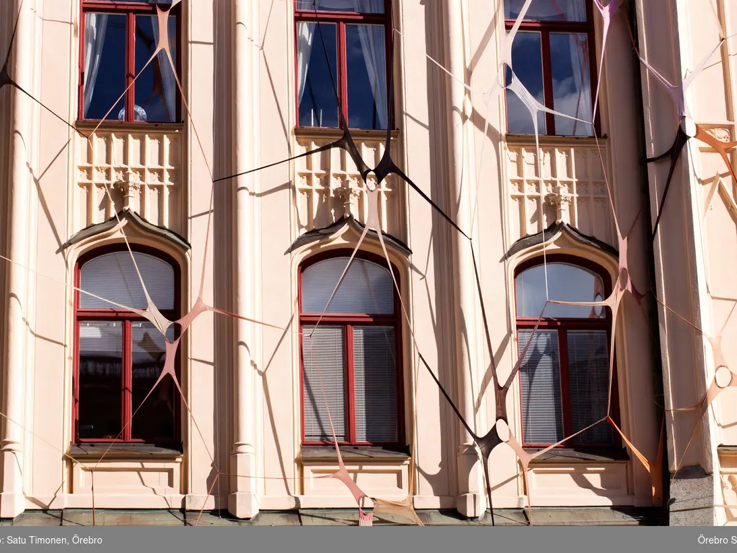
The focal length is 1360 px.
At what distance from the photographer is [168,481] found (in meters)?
14.6

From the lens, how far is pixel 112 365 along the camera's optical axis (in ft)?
49.3

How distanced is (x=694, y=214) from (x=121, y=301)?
6.57 m

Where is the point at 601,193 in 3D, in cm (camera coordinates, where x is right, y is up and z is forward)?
(273, 98, 1601)

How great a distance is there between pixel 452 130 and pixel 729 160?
3280 mm

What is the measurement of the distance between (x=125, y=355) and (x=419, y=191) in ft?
12.4

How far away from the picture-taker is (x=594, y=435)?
50.9ft

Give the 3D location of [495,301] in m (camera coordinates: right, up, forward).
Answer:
(1.44, -0.29, 15.48)

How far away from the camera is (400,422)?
1516 centimetres

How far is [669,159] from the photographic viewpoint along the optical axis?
52.0 feet

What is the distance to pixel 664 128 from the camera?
629 inches

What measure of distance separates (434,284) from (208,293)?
254 cm

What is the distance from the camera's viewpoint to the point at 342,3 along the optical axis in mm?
16487

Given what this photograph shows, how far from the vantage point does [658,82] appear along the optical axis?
16.1 metres

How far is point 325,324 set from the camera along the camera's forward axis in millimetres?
15410

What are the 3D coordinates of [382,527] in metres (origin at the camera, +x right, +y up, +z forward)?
(0.15, -2.65, 14.39)

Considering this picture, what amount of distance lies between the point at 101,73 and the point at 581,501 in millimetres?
7363

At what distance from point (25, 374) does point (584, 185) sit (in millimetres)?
6709
